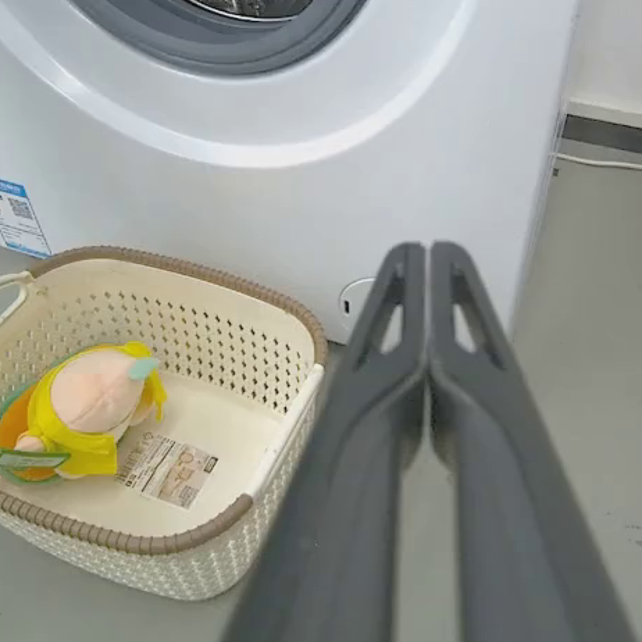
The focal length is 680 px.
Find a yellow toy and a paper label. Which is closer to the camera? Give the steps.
Yellow toy: at (64, 421), depth ≈ 52.3 cm
Paper label: at (3, 192), depth ≈ 73.1 cm
Compare the depths: 52.3 < 73.1
Closer: yellow toy
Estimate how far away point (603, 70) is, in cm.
100.2
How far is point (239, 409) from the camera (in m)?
0.670
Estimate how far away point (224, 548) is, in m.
0.467
